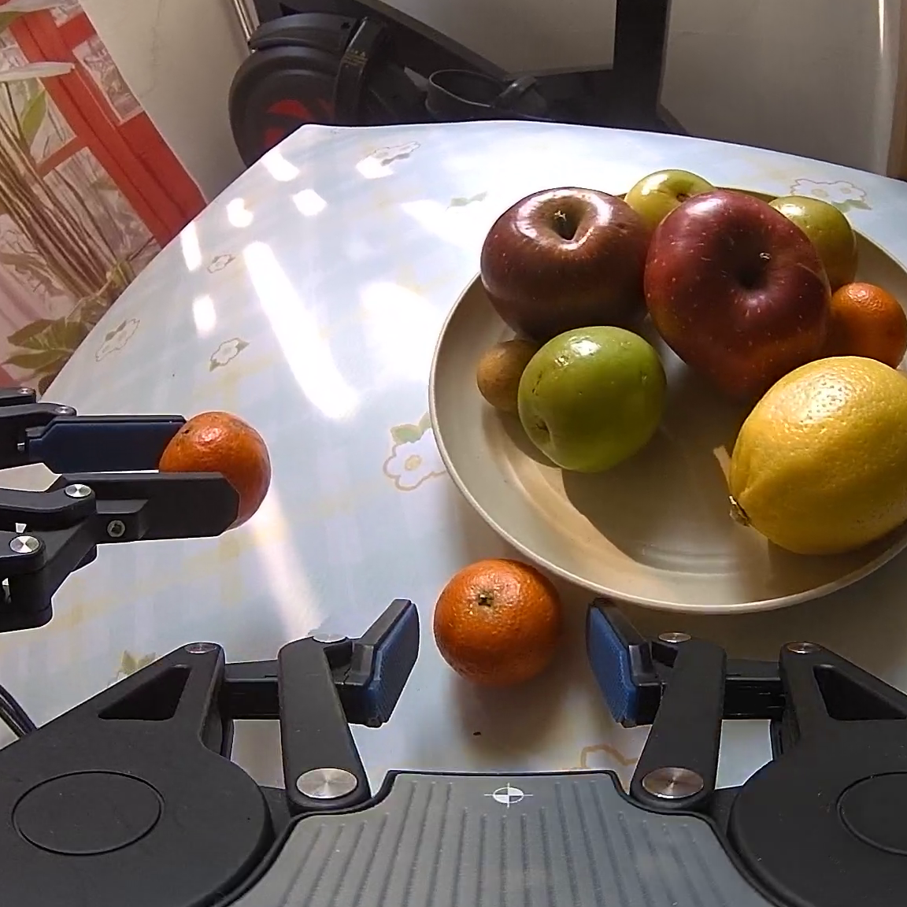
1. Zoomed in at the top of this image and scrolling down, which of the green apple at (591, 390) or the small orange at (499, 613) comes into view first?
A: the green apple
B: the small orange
A
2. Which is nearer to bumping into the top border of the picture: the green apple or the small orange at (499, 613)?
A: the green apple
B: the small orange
A
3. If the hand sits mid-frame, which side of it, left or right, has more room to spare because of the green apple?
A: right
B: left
B
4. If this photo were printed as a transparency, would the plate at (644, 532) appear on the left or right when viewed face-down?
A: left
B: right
A
